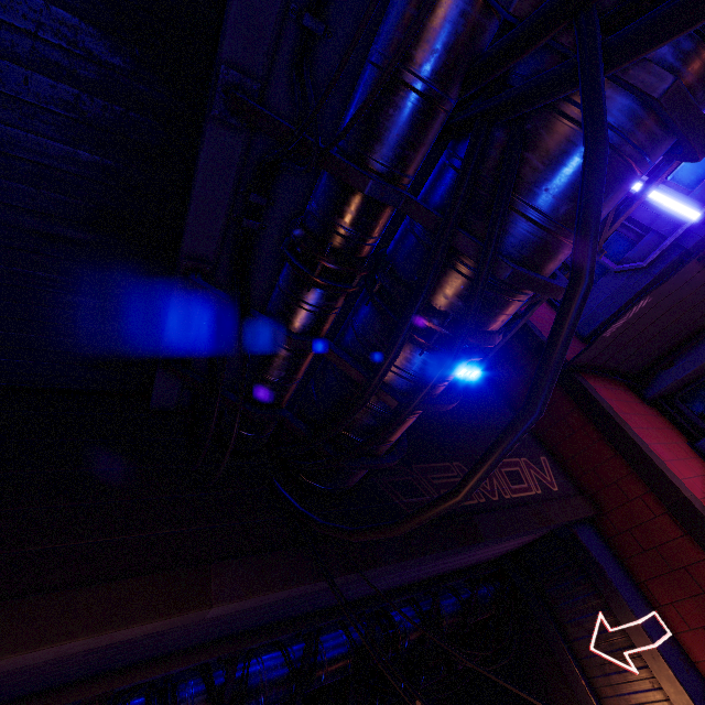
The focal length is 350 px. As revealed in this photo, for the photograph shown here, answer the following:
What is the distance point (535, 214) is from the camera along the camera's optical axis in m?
3.12

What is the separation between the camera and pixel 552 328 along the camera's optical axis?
7.09 feet

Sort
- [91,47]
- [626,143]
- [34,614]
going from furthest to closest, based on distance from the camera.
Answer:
[34,614] → [91,47] → [626,143]

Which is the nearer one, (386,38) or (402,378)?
(386,38)

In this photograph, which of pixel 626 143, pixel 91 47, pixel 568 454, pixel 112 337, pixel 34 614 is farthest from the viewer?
pixel 568 454

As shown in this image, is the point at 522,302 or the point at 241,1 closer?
the point at 241,1

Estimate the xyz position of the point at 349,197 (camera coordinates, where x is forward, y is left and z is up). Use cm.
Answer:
(338, 3, 148)

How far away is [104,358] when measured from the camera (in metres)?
5.32

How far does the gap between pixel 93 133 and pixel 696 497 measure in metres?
12.5

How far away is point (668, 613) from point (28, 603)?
11805 mm

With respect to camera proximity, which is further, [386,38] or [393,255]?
[393,255]

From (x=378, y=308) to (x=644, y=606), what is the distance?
9.83 metres

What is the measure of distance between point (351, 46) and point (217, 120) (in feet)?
5.91

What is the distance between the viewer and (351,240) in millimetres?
3645

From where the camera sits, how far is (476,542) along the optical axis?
6.68 metres

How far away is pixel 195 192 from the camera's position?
371 cm

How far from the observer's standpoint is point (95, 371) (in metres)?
5.45

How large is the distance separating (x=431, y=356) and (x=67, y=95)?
14.2 ft

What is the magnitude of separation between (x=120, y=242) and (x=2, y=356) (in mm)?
2493

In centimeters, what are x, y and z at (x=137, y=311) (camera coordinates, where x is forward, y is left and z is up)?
(492, 300, 58)

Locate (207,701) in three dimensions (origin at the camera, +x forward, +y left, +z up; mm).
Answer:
(6438, 2645, -6367)

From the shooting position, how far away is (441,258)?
3305mm

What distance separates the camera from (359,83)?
3059 mm
